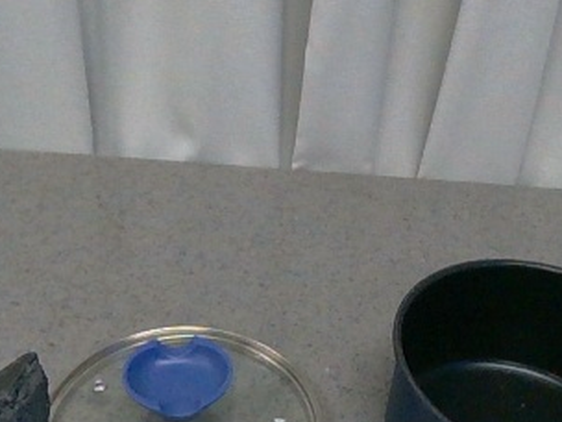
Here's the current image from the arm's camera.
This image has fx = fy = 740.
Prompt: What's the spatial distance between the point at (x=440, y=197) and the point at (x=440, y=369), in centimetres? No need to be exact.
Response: Approximately 26 centimetres.

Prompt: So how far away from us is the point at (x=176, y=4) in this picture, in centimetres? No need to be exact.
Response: Approximately 66 centimetres.

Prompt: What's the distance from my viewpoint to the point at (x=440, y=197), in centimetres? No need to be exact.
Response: Approximately 71 centimetres.

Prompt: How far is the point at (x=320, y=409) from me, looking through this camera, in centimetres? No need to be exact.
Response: Approximately 46 centimetres.

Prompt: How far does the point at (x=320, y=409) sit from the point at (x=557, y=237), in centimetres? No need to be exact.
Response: Approximately 32 centimetres.

